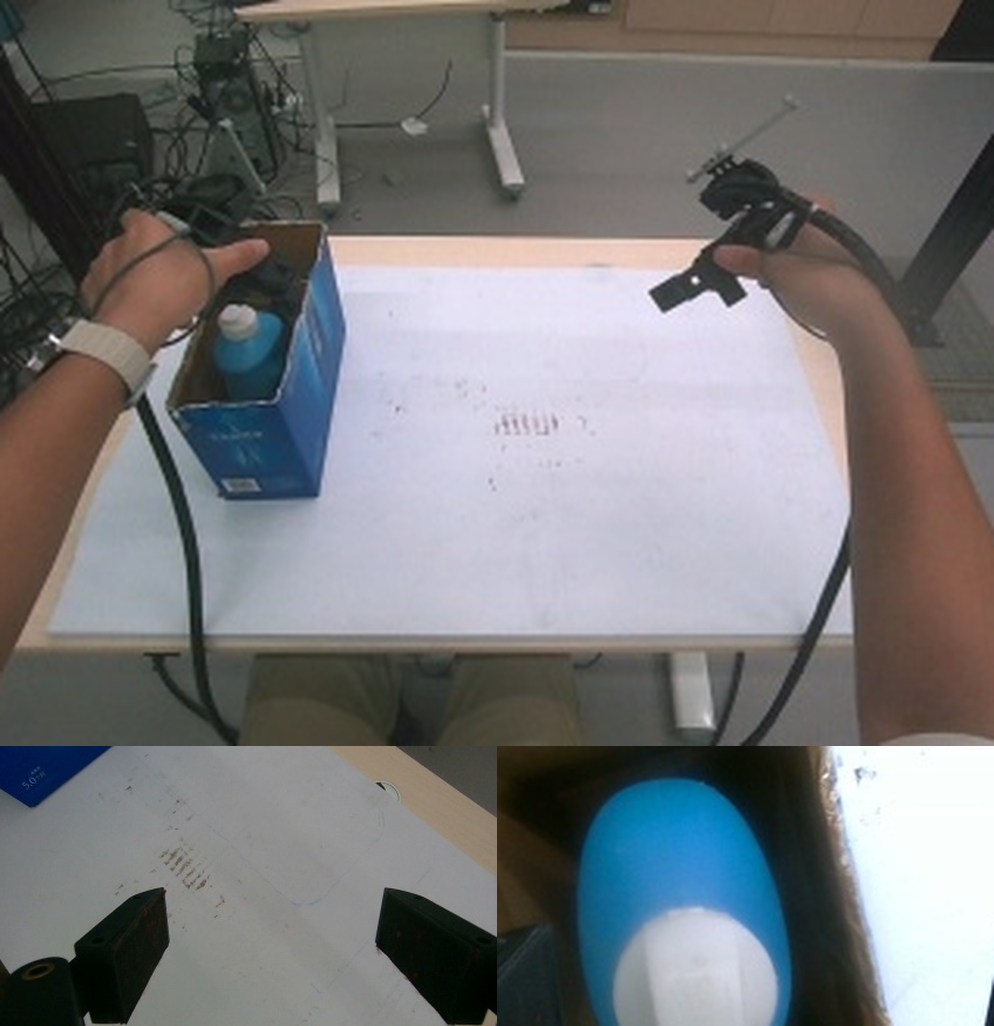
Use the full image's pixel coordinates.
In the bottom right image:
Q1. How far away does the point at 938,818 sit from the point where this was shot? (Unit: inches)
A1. 12.2 in, roughly.

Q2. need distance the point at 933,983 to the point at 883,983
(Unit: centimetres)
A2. Best guess: 3.5 cm.

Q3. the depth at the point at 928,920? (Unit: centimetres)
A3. The point at 928,920 sits about 31.5 cm away.

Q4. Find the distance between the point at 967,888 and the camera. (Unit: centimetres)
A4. Roughly 31.8 cm from the viewpoint.

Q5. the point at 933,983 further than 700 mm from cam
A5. No.

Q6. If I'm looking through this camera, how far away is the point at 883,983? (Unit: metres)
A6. It's roughly 0.311 m from the lens.

